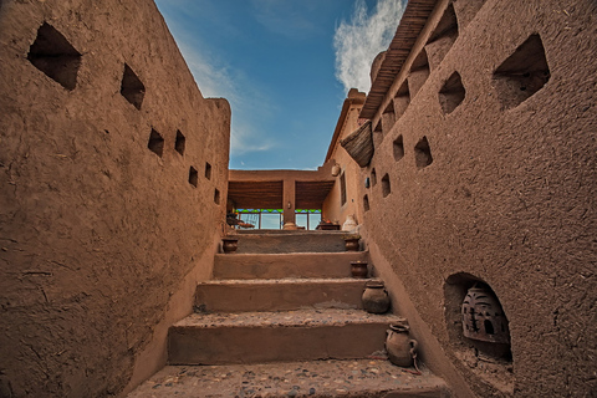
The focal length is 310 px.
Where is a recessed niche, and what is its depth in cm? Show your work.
Location: (521, 74)
Edge pixels: (503, 106), (541, 41)
Apparent span = √((541 − 503)² + (106 − 41)²) = 75 px
Physical span ≈ 30.4 cm
Depth = focal length × physical span ÷ apparent span = 310 × 30.4 ÷ 75 = 125.7 cm
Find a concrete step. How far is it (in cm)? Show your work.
Location: (275, 336)
Edge pixels: (168, 341), (402, 321)
Apparent span = √((402 − 168)² + (341 − 321)²) = 235 px
Physical span ≈ 142.5 cm
Depth = focal length × physical span ÷ apparent span = 310 × 142.5 ÷ 235 = 188.0 cm
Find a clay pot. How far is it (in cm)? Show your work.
Location: (401, 346)
Edge pixels: (394, 325), (406, 366)
Apparent span = √((406 − 394)² + (366 − 325)²) = 43 px
Physical span ≈ 24.2 cm
Depth = focal length × physical span ÷ apparent span = 310 × 24.2 ÷ 43 = 174.5 cm
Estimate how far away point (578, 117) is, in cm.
97.5
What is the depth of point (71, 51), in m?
1.30
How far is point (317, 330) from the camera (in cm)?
191.0
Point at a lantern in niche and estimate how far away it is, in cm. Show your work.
Location: (484, 316)
Edge pixels: (470, 287), (498, 342)
Apparent span = √((498 − 470)² + (342 − 287)²) = 62 px
Physical span ≈ 26.7 cm
Depth = focal length × physical span ÷ apparent span = 310 × 26.7 ÷ 62 = 133.5 cm
